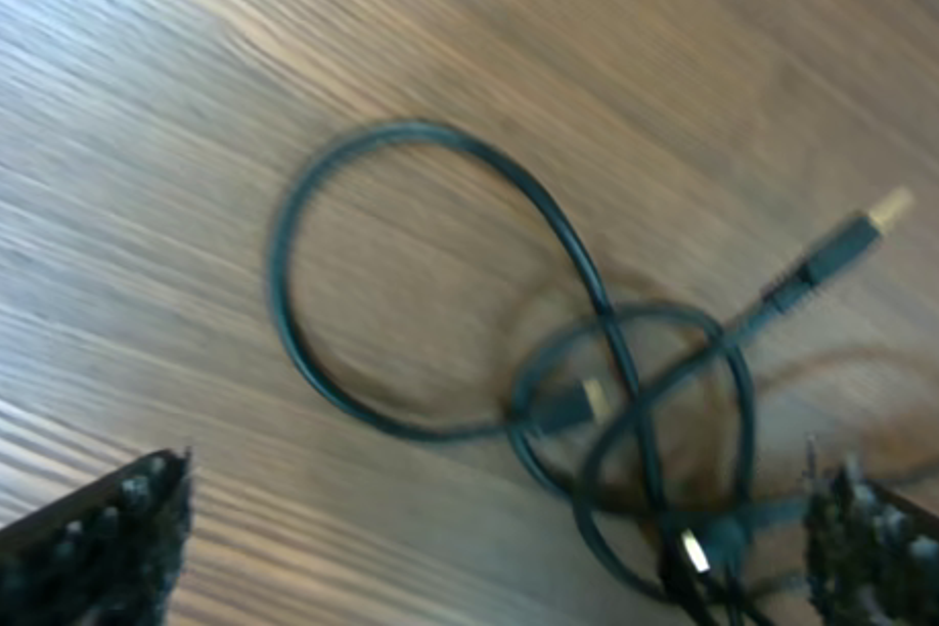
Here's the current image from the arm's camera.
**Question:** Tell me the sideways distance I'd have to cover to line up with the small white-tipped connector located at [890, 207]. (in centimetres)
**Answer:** right by 15.3

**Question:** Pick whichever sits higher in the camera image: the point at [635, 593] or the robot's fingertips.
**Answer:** the robot's fingertips

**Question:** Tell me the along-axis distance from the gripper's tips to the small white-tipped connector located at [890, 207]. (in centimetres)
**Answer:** 17.6

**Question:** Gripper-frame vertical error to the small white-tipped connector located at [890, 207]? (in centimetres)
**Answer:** down by 2.5

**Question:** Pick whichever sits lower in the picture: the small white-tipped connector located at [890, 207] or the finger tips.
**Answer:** the finger tips

